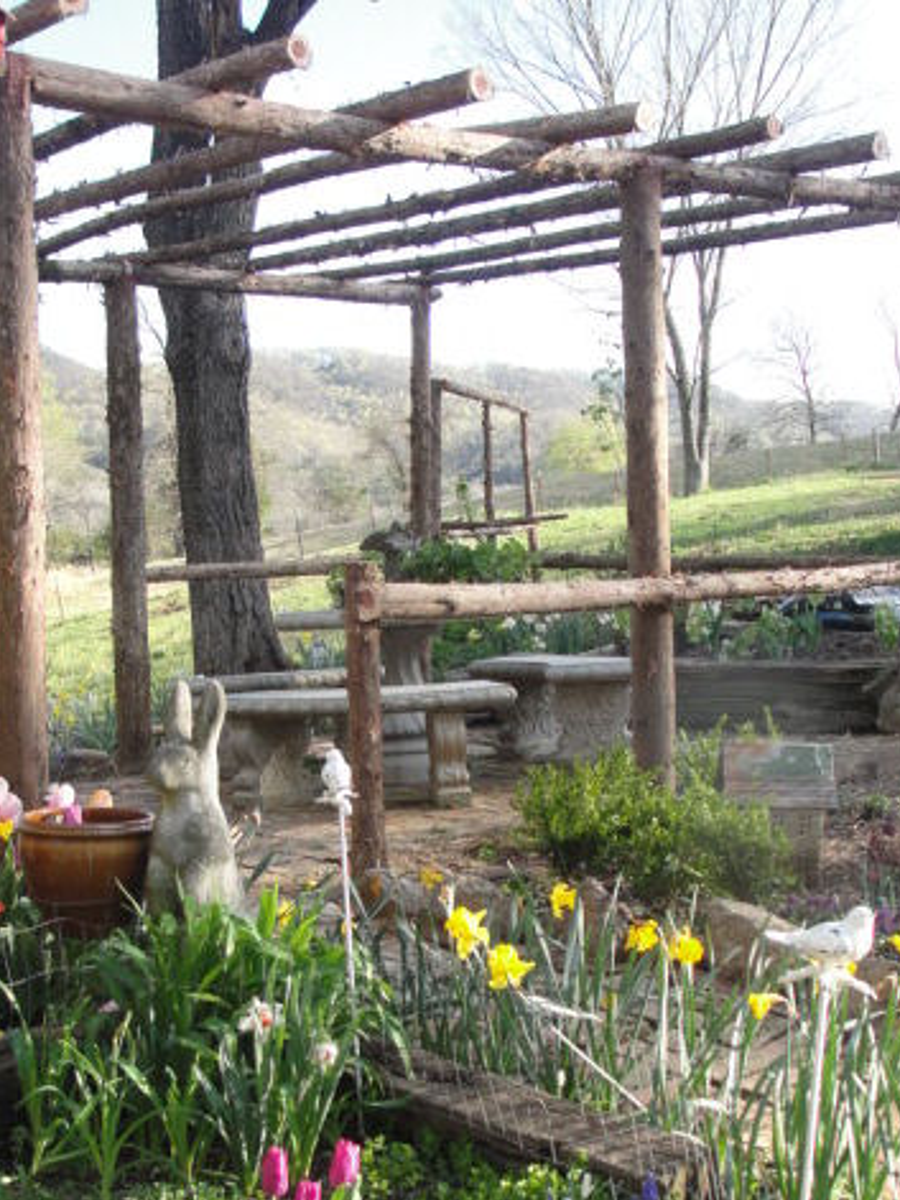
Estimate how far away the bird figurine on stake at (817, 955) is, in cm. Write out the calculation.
Endpoints: (763, 939), (875, 939)
Actual span ≈ 14.5 cm
Apparent span = 875 - 763 = 112 px
Focal length ≈ 1560 px
Distance from the camera = focal length * actual span / apparent span = 1560 * 14.5 / 112 = 202.0 cm
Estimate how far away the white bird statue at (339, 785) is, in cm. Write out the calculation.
Endpoints: (332, 745), (341, 814)
Actual span ≈ 14.9 cm
Apparent span = sqrt((341 - 332)^2 + (814 - 745)^2) = 70 px
Distance from the camera = focal length * actual span / apparent span = 1560 * 14.9 / 70 = 332.1 cm
